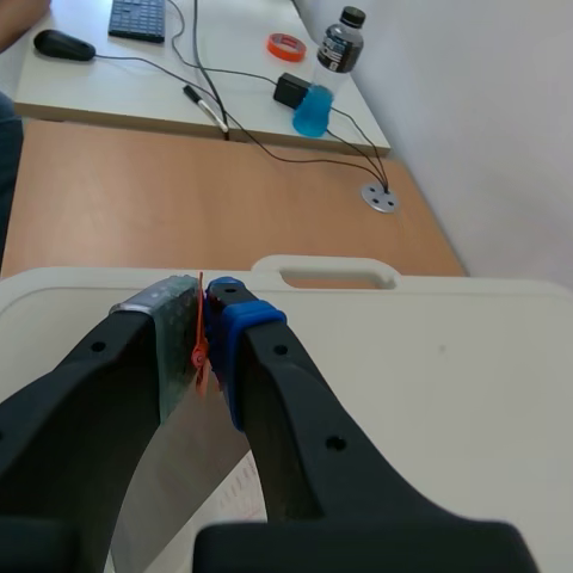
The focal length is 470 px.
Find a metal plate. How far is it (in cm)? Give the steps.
Pixel: (386, 202)
Edge pixels: (368, 185), (394, 211)
Size in the image = √((394 − 368)² + (211 − 185)²) = 37 px
Physical size ≈ 6.8 cm
Distance from the camera = focal length × physical size / size in the image = 470 × 6.8 / 37 = 86.4 cm
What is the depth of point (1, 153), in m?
0.957
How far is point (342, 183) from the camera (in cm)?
82.3
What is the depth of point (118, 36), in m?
0.915
